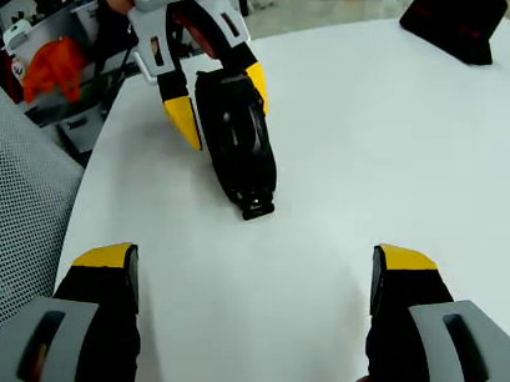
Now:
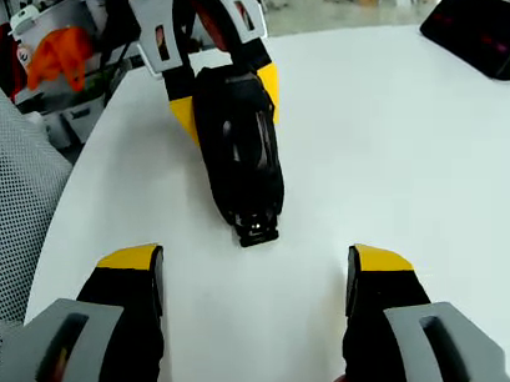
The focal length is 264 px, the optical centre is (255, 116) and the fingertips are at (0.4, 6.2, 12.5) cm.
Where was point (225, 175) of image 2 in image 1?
[225, 162]
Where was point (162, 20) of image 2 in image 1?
[157, 32]
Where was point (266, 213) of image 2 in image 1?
[263, 188]
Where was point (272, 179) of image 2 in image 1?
[265, 160]
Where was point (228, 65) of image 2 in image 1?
[220, 69]
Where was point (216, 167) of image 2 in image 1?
[217, 156]
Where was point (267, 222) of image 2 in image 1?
[264, 197]
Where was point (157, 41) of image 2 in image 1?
[153, 50]
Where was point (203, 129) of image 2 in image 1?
[205, 121]
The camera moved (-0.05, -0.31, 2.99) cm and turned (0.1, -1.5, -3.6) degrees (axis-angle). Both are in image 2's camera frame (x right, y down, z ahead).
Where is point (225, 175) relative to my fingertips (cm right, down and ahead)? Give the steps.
In image 1: (225, 162)
Lens distortion: too large to triangulate
Estimated depth ≈ 15.0 cm
Right of the camera = (x − centre x) × depth / focal length = (225 − 255) × 15.0 / 264 = -1.7 cm
Down from the camera = (y − centre y) × depth / focal length = (175 − 116) × 15.0 / 264 = 3.4 cm
Offset = (right, down, depth) − fingertips = (-1.7, 3.4, 15.0) − (0.4, 6.2, 12.5) = (-2.1, -2.8, 2.5) cm
Is that point where the fingertips would close? no
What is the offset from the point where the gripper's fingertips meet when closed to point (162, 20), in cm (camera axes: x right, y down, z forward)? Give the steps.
In image 1: (157, 32)
Lens distortion: too large to triangulate
Estimated depth ≈ 17.7 cm
Right of the camera ≈ -6.8 cm
Down from the camera ≈ -7.0 cm
Offset = (right, down, depth) − fingertips = (-6.8, -7.0, 17.7) − (0.4, 6.2, 12.5) = (-7.2, -13.2, 5.2) cm
Is that point where the fingertips would close? no
